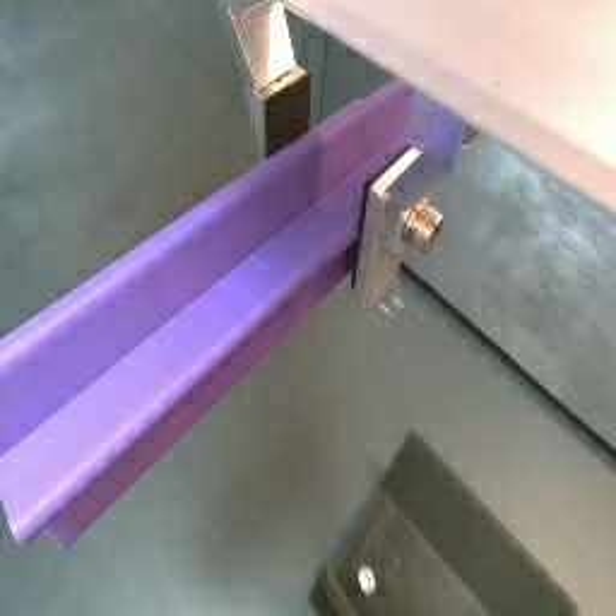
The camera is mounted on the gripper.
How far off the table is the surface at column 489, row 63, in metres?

0.253 m

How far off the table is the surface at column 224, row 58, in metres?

0.104 m

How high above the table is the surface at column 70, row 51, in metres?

0.135 m

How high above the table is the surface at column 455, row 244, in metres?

0.037 m

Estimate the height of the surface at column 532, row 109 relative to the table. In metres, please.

0.251 m

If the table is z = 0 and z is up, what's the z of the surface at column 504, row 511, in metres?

0.000 m

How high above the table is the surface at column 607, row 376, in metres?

0.033 m

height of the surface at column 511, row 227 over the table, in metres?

0.060 m

